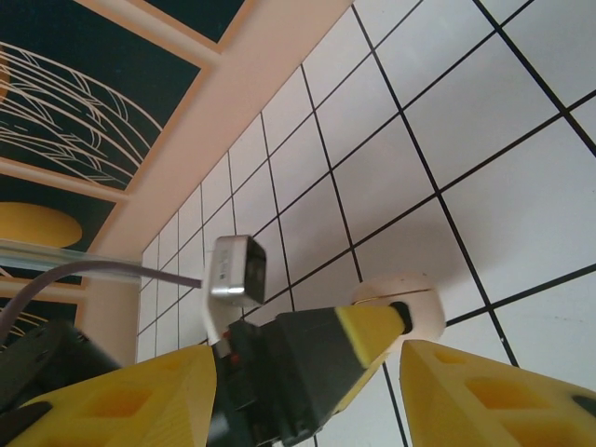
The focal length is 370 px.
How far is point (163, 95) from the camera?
0.530 metres

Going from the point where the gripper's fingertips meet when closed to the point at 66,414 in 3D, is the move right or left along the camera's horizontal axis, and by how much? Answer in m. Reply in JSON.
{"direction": "left", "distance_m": 0.041}

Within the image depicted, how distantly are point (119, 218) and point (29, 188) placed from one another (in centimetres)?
16.3

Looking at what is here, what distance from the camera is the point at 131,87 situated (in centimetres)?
51.1

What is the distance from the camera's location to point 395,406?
0.955ft

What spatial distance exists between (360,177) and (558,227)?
18.5cm

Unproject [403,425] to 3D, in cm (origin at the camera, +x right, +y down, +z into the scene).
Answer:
(8.2, 15.3, 28.2)

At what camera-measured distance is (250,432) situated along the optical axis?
0.173 metres

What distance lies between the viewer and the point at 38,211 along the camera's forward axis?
0.701m

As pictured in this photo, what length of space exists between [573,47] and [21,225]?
88.8cm

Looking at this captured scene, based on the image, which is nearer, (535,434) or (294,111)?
(535,434)

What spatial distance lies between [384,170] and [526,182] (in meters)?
0.129

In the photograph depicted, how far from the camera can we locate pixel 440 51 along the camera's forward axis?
336 mm

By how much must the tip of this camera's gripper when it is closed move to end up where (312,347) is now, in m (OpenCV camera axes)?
(0.006, 0.029, 0.100)

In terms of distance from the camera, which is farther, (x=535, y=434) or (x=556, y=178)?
(x=556, y=178)

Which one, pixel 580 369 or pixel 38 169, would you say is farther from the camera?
pixel 38 169

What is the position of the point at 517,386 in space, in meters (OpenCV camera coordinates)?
(0.041, 0.029, 0.068)

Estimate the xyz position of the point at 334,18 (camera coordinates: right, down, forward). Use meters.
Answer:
(0.048, -0.270, 0.471)

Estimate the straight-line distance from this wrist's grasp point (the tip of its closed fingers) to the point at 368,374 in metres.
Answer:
0.115

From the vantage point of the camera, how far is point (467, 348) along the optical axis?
10.18 inches

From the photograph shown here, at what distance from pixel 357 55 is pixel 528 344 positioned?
1.137 feet

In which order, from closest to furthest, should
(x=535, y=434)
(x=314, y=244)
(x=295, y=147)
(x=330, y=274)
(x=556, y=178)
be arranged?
(x=535, y=434)
(x=556, y=178)
(x=330, y=274)
(x=314, y=244)
(x=295, y=147)

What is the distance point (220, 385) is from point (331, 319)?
66mm

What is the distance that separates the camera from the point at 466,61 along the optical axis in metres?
0.313

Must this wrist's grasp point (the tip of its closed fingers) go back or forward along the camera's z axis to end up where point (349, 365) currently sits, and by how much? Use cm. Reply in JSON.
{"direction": "forward", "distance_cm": 9.5}

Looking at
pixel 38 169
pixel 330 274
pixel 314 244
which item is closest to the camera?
pixel 330 274

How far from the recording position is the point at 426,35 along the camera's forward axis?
0.354 m
